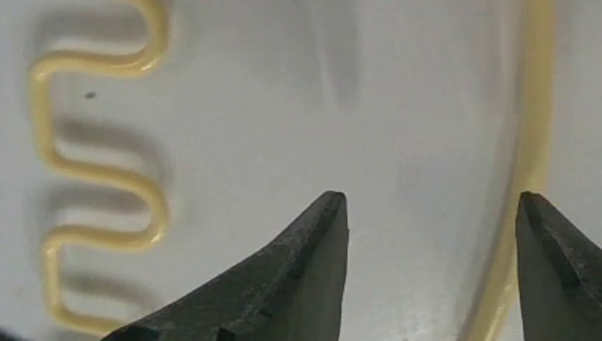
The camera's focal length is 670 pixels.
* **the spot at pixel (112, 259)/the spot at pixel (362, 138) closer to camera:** spot at pixel (362, 138)
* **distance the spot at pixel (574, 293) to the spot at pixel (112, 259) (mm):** 143
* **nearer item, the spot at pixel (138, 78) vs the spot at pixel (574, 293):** spot at pixel (574, 293)
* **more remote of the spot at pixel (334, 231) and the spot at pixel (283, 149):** spot at pixel (283, 149)
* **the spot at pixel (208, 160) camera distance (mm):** 179
